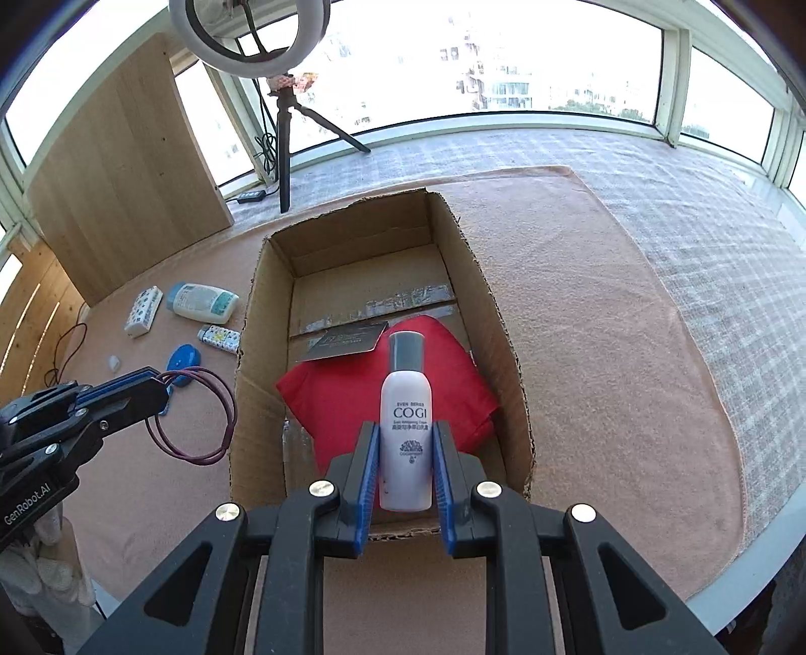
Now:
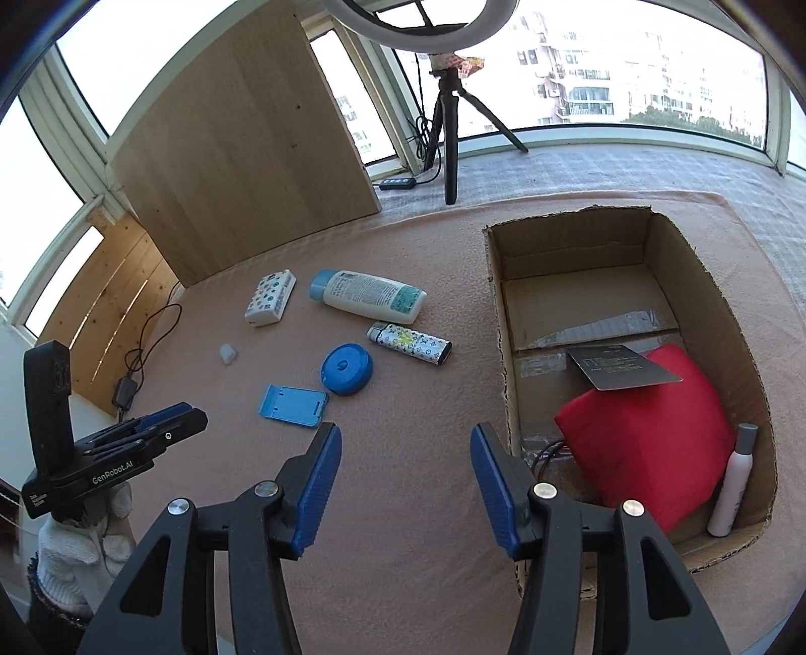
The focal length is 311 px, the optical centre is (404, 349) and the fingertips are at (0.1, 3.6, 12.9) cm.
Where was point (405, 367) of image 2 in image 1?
[218, 360]
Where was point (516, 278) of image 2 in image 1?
[307, 274]
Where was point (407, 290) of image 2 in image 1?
[223, 295]
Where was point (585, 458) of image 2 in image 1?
[303, 422]
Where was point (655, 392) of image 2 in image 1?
[363, 359]
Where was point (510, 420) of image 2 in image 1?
[239, 392]
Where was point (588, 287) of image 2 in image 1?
[368, 273]
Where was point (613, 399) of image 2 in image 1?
[318, 368]
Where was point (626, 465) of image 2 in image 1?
[319, 425]
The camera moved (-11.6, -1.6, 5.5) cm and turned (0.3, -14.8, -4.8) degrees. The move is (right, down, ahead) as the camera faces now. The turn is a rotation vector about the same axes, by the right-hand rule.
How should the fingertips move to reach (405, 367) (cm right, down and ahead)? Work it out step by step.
In image 1: (218, 360)
Lens distortion: too large to triangulate
Depth: about 27.0 cm
Right of the camera = (x - centre x) * depth / focal length = (405 - 404) * 27.0 / 311 = 0.1 cm
Down from the camera = (y - centre y) * depth / focal length = (367 - 349) * 27.0 / 311 = 1.6 cm
Offset = (right, down, depth) - fingertips = (0.1, 1.6, 27.0) - (0.1, 3.6, 12.9) = (0.0, -2.0, 14.1) cm
Between the fingers? no
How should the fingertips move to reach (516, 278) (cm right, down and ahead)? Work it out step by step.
In image 1: (307, 274)
Lens distortion: too large to triangulate
Depth: about 26.9 cm
Right of the camera: about 10.3 cm
Down from the camera: about -6.5 cm
Offset = (right, down, depth) - fingertips = (10.3, -6.5, 26.9) - (0.1, 3.6, 12.9) = (10.2, -10.1, 14.0) cm
Between the fingers? no
